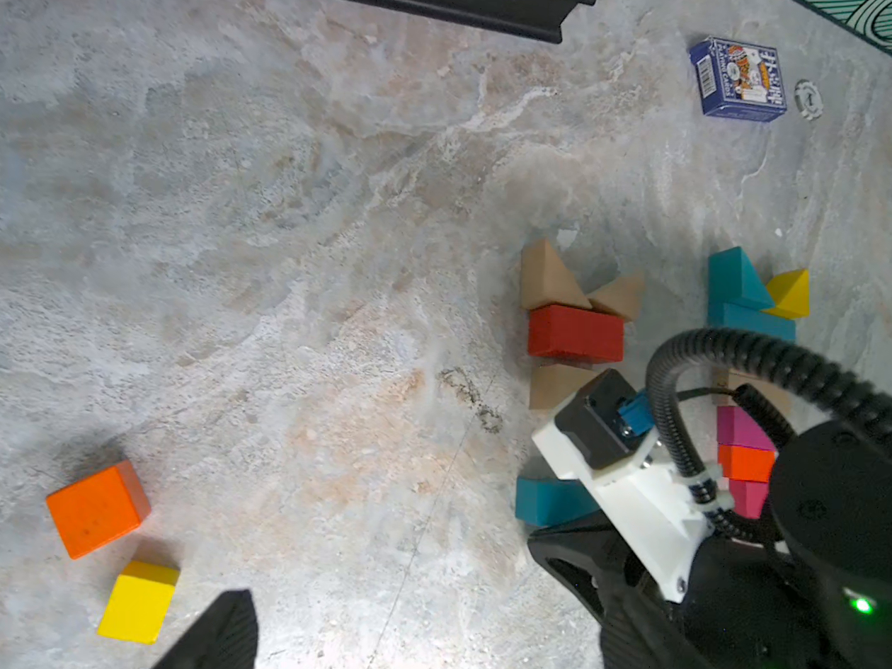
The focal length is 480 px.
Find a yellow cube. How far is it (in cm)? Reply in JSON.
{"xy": [139, 603], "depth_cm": 21.9}
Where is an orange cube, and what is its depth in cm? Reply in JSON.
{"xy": [98, 507], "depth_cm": 21.3}
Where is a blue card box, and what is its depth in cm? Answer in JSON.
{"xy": [737, 79], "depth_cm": 42.1}
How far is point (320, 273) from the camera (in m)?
0.290
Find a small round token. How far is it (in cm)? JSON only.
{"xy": [808, 100], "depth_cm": 48.7}
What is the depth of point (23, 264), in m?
0.237
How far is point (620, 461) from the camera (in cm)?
21.7
